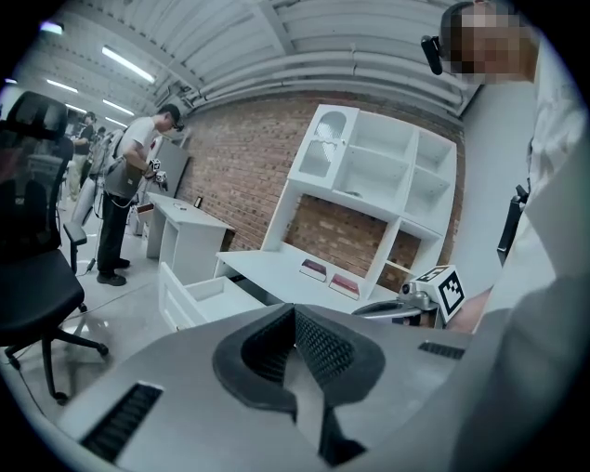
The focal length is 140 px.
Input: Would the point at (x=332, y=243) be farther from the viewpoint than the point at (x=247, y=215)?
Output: no
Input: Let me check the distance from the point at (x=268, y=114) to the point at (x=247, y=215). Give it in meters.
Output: Roughly 1.25 m.
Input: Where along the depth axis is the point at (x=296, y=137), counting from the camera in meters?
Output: I'd say 1.21 m.
